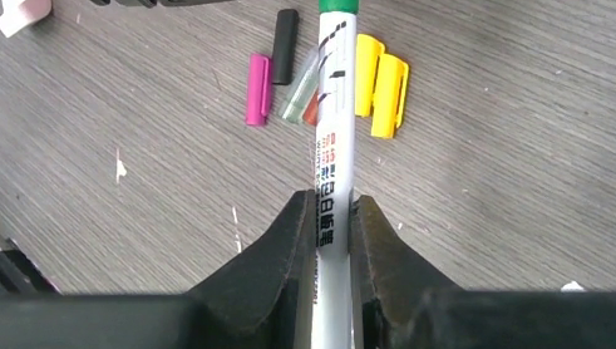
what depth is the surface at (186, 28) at 34.5cm
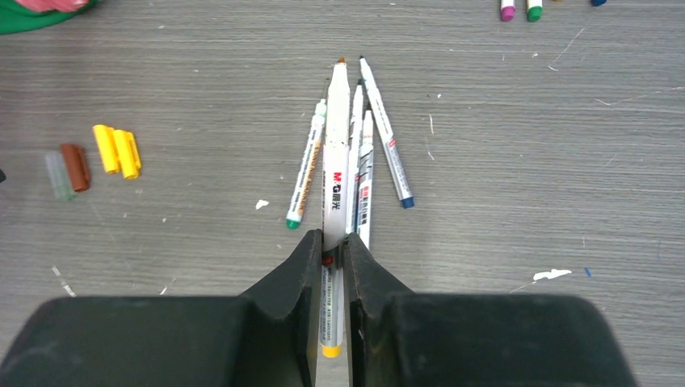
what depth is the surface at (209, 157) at 29.1cm
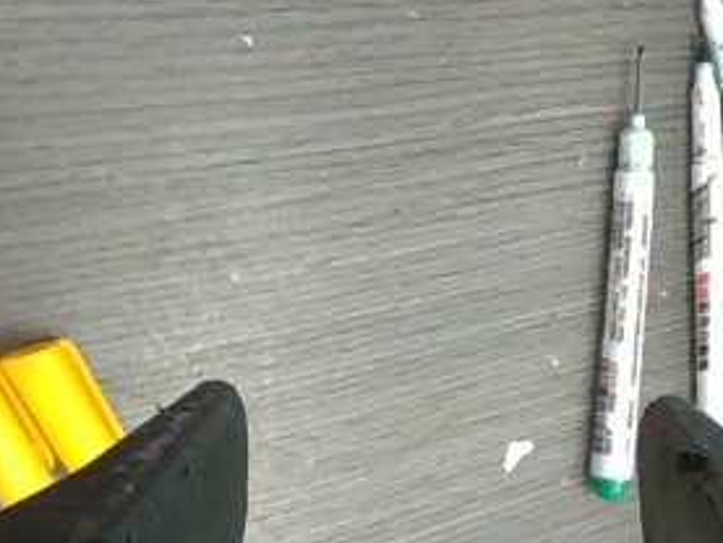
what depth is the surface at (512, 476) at 30.4cm
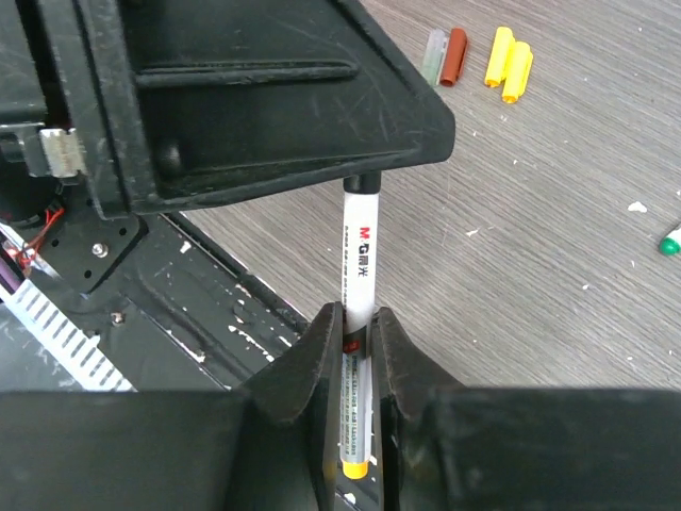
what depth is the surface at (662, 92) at 29.7cm
